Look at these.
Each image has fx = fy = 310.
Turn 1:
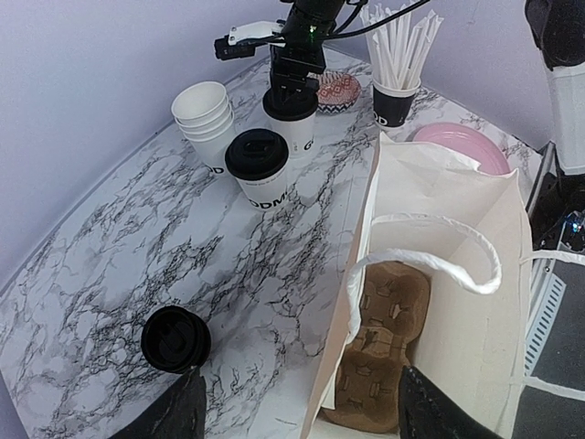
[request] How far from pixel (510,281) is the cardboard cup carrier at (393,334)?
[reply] 22.8 cm
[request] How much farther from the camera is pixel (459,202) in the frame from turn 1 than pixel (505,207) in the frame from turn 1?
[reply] 4.1 cm
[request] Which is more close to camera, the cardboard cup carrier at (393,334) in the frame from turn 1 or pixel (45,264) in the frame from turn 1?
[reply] the cardboard cup carrier at (393,334) in the frame from turn 1
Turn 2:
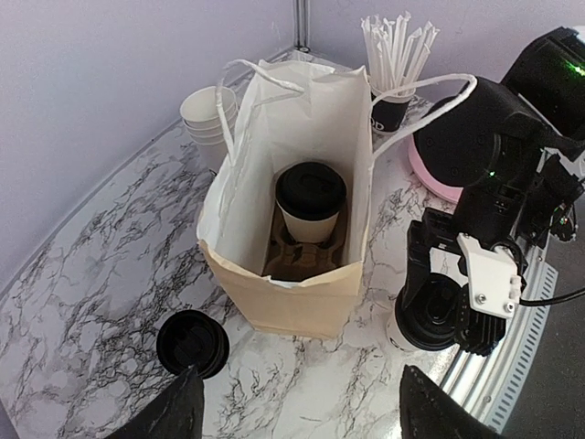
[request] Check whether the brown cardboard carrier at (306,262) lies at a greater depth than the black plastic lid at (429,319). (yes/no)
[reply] yes
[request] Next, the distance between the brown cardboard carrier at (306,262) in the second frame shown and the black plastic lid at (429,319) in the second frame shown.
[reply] 18.5 cm
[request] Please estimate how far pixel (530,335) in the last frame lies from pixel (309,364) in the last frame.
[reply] 36.0 cm
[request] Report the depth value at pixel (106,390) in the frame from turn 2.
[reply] 35.9 cm
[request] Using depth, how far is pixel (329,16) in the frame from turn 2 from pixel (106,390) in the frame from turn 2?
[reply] 100.1 cm
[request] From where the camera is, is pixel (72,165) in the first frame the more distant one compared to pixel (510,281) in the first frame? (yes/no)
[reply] yes
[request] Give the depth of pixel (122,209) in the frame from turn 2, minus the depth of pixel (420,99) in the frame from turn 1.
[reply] -9.0 cm
